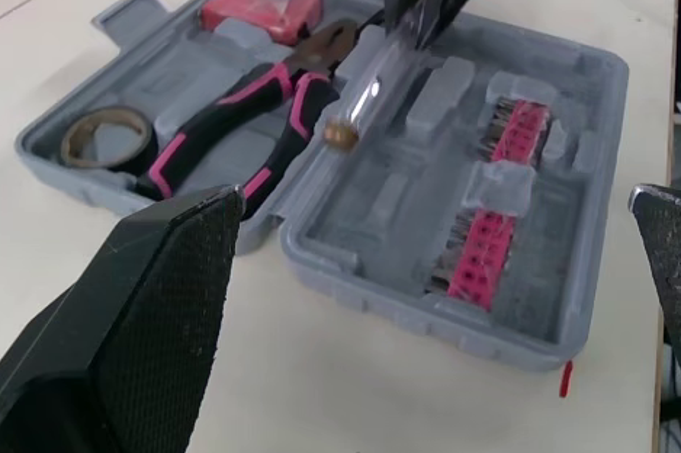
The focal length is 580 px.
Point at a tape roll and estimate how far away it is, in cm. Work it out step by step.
Location: (134, 160)
Opposite edges: (65, 133), (156, 143)
Apparent span = sqrt((156 - 65)^2 + (143 - 133)^2) = 92 px
Real span ≈ 4.1 cm
Distance from the camera = focal length * real span / apparent span = 580 * 4.1 / 92 = 25.8 cm
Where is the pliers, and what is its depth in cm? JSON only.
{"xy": [302, 77], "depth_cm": 29.2}
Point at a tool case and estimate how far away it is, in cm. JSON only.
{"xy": [370, 215], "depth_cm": 24.5}
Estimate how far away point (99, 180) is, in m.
0.241
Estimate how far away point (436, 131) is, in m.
0.283
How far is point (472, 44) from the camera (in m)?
0.335
